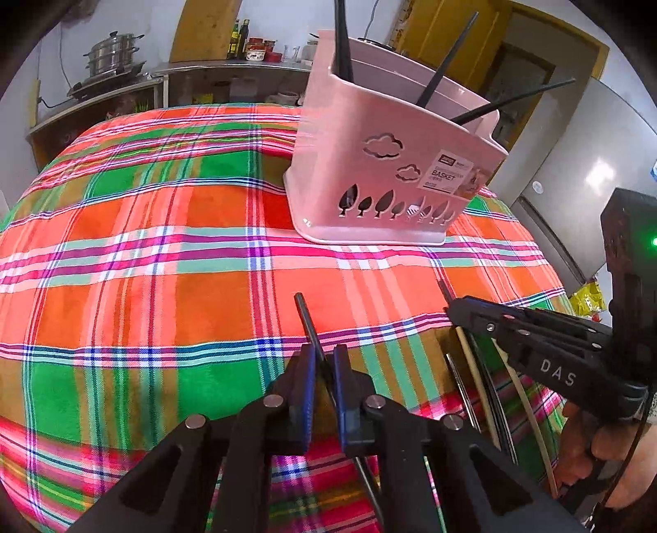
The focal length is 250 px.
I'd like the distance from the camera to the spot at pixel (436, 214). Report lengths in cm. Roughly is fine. 19 cm
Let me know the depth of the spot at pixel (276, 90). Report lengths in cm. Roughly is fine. 112 cm
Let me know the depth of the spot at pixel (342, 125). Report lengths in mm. 111 mm
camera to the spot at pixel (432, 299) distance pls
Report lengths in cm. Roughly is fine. 17 cm
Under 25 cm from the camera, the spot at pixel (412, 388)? yes
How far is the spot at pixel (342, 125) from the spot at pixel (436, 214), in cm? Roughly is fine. 11 cm
